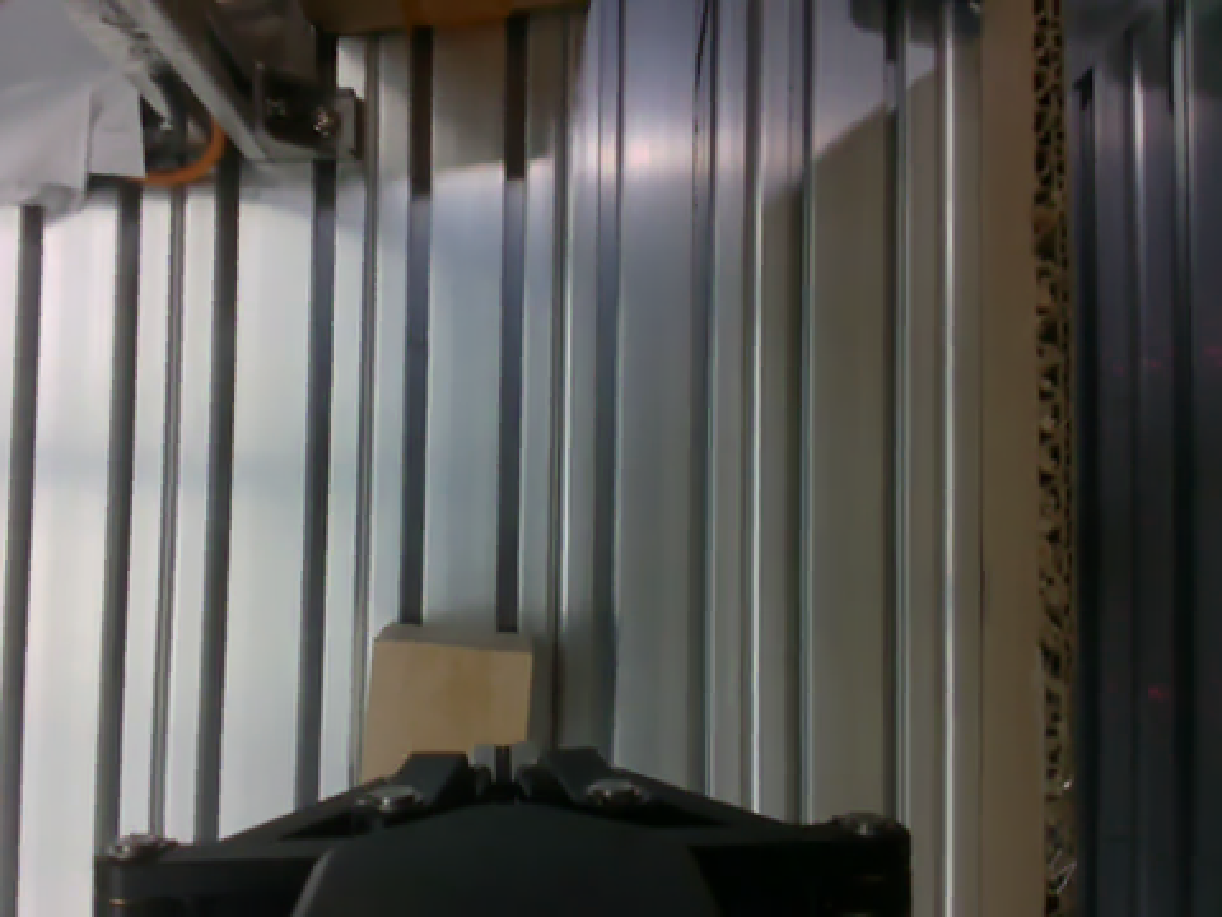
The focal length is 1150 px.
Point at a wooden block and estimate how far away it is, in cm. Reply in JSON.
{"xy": [451, 676], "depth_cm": 41.3}
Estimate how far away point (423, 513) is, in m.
0.475
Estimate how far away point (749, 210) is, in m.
0.482
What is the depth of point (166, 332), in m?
0.477
